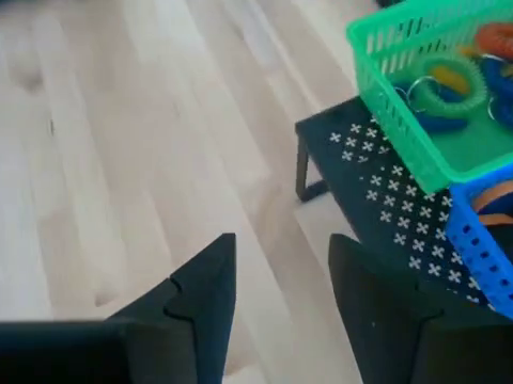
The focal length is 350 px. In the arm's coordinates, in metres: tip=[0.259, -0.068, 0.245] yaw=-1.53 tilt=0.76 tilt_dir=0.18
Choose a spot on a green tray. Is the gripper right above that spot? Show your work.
Green tray: at (425, 27)
Spot straight below the gripper: (298, 305)
Error right in the image ≈ 0.095 m
Error up in the image ≈ 0.165 m
Image right, in the arm's axes = (cos(yaw), sin(yaw)) = (cos(-1.53), sin(-1.53)) = (0.041, -0.999)
Image up, in the arm's axes = (-sin(yaw), cos(yaw)) = (0.999, 0.041)
Move = error right · image right + error up · image up = 0.095 · (0.041, -0.999) + 0.165 · (0.999, 0.041) = (0.169, -0.088) m
New position = tip + move = (0.259, -0.068) + (0.169, -0.088) = (0.428, -0.156) m
Length of the move = √(0.169² + (-0.088)²) = 0.191 m
Lined up (within 0.02 m)? 0.191 ≥ 0.02, so no
